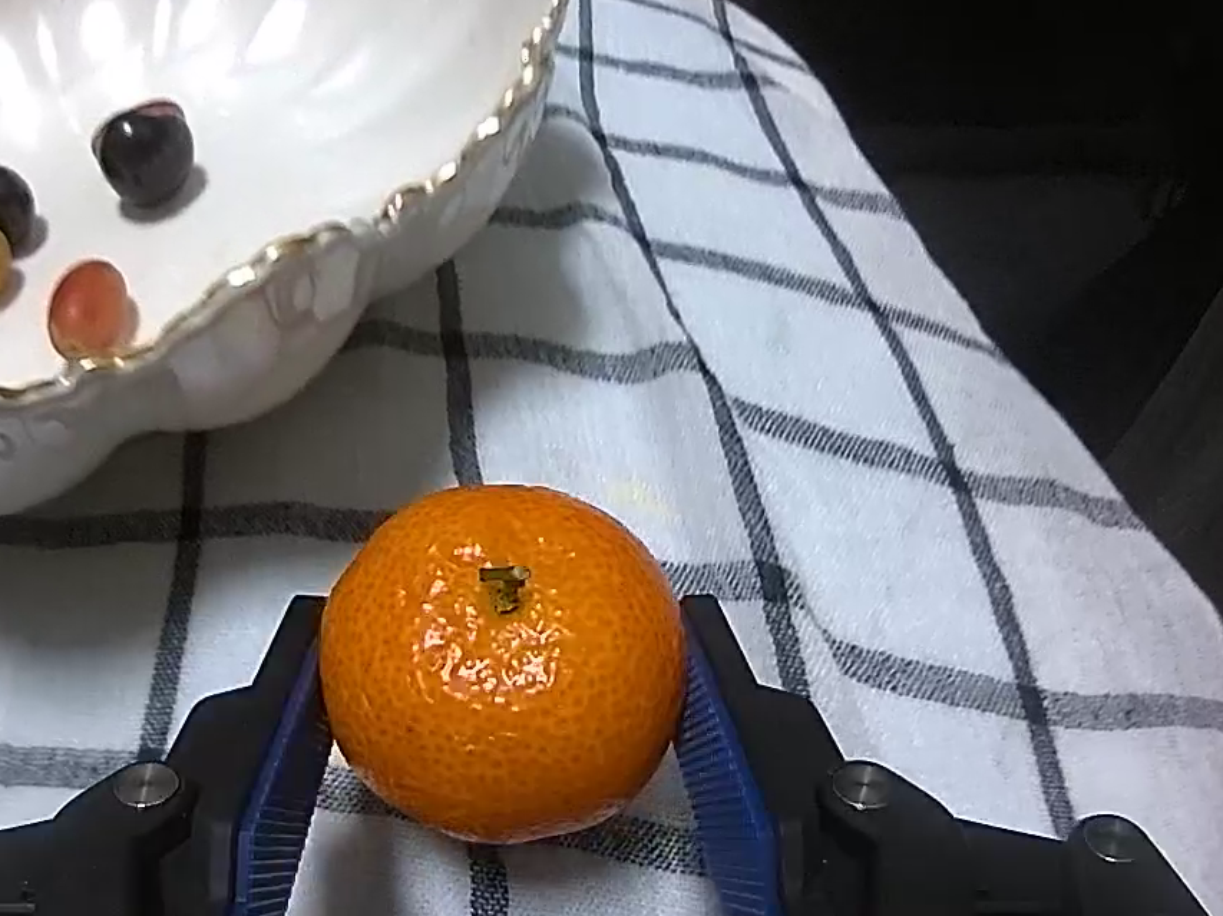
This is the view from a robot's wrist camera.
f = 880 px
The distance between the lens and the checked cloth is 20.0 centimetres.
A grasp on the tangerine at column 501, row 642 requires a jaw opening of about 4.2 centimetres.
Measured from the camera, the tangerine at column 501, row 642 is 9.1 centimetres away.
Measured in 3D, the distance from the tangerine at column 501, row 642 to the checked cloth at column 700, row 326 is 12.5 centimetres.
